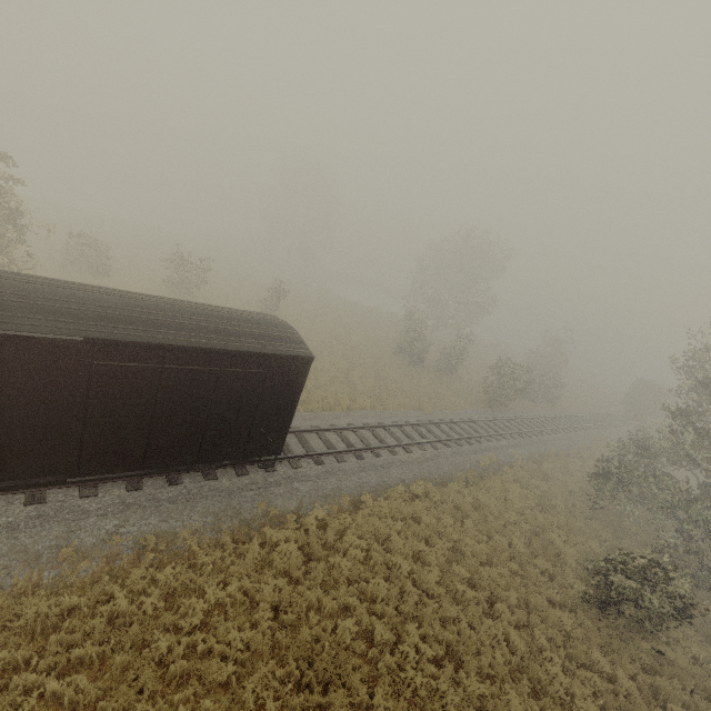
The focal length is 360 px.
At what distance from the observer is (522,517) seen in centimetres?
1596

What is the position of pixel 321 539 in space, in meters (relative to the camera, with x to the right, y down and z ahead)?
(-1.10, 5.96, 11.52)

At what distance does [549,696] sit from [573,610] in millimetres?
4184

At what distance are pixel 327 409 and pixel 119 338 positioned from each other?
12568 mm

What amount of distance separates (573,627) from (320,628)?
8.71 m

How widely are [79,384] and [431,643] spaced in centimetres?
1069

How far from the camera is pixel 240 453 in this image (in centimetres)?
1079

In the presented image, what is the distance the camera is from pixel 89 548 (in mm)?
8359

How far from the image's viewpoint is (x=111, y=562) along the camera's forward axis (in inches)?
331

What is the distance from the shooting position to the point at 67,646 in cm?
702

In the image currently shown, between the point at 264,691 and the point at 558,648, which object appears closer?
the point at 264,691

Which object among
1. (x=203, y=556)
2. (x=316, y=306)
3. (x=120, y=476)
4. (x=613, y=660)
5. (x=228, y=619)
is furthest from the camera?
(x=316, y=306)

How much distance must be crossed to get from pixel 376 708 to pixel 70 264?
30.6m

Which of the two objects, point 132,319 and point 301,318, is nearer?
point 132,319

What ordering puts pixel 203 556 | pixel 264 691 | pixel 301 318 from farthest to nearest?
pixel 301 318
pixel 203 556
pixel 264 691

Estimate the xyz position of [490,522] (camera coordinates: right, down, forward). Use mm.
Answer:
(5600, 6937, 14750)

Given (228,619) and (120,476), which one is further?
(120,476)

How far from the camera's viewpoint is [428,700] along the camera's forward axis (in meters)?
8.20

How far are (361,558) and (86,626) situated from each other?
687 centimetres

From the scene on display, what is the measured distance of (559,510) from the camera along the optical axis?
17.4 meters

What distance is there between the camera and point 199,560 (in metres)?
9.16
